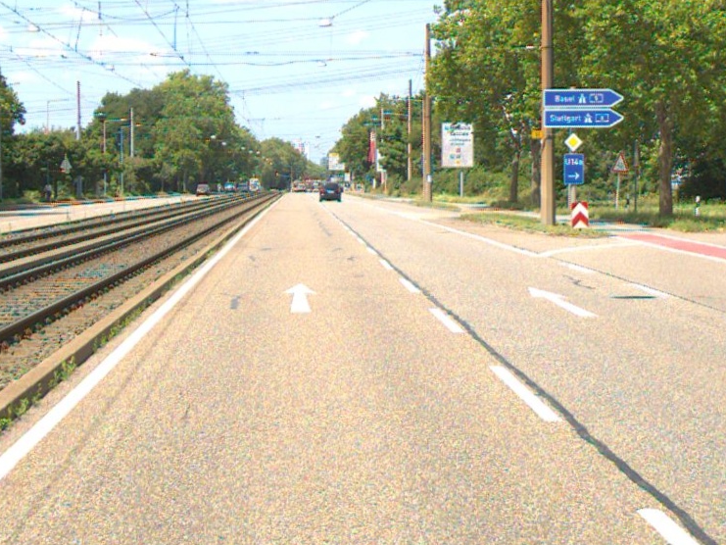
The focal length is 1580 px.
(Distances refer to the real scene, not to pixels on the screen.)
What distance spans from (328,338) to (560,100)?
117 feet

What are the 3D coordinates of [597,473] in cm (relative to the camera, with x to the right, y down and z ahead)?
(125, 102, 853)

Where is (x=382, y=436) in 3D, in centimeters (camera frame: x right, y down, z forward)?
(12, 94, 957)

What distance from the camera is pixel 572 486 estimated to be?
8076 mm

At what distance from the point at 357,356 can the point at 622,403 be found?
10.8ft

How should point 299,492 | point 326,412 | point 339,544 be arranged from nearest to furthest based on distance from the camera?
point 339,544
point 299,492
point 326,412

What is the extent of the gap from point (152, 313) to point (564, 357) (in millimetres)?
5613

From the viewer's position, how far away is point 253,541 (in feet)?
22.4

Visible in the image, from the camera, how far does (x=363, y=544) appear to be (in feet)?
22.3

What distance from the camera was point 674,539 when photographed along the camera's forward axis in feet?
22.8

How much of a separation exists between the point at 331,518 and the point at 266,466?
1.32 meters

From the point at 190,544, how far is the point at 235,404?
4.30 metres

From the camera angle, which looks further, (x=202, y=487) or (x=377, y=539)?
(x=202, y=487)

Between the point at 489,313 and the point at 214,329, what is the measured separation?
4.15 meters

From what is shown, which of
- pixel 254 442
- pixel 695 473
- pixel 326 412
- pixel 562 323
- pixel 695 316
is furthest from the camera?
pixel 695 316

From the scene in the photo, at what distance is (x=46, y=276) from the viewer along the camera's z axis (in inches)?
1054

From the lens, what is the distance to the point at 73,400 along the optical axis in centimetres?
1097

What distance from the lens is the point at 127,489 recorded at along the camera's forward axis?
790 centimetres

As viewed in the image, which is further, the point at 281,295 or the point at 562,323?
the point at 281,295

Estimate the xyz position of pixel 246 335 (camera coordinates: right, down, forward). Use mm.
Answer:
(-1157, 592, 15728)

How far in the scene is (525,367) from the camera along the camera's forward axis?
13.4 m

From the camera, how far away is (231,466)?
854cm

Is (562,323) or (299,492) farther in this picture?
(562,323)
